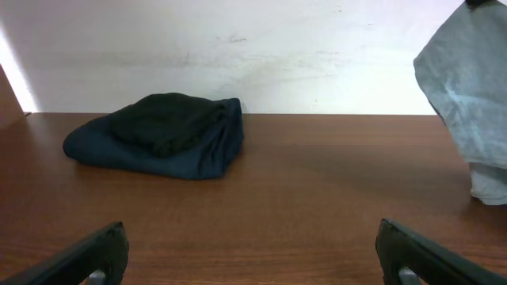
To be in line with the navy garment at pixel (x=92, y=146), the fingertips should slide 26 cm to the left.
The scene depth at the navy garment at pixel (x=92, y=146) is 41 cm.
